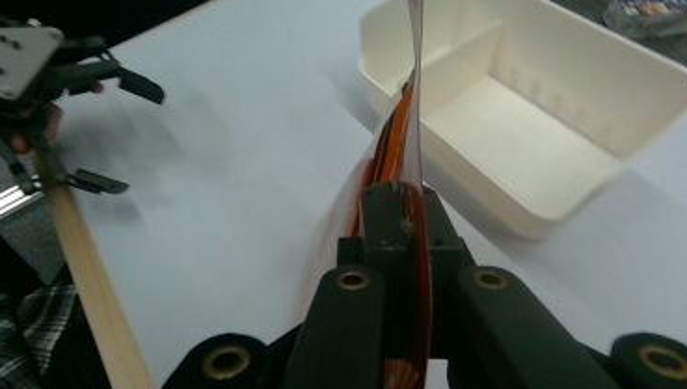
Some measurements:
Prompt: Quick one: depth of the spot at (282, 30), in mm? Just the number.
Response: 490

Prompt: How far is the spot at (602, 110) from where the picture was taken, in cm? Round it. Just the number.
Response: 33

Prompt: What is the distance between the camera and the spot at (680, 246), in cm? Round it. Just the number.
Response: 30

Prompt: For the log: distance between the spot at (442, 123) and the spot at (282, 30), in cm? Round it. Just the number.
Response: 24

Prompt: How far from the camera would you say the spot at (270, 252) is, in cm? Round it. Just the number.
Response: 34

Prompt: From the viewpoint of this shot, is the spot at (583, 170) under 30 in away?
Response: Yes

